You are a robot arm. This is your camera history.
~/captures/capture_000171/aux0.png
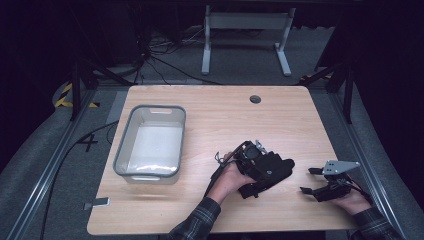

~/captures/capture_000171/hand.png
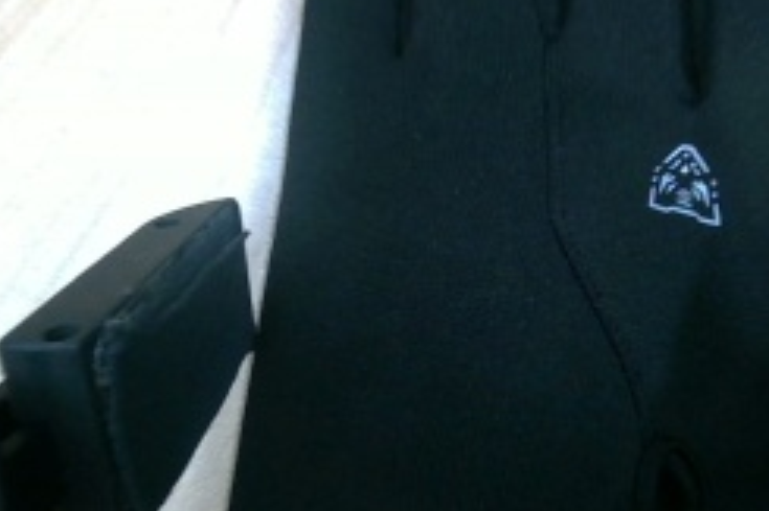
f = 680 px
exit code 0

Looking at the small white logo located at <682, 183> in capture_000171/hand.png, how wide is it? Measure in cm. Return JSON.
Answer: {"answer_cm": 1.1}
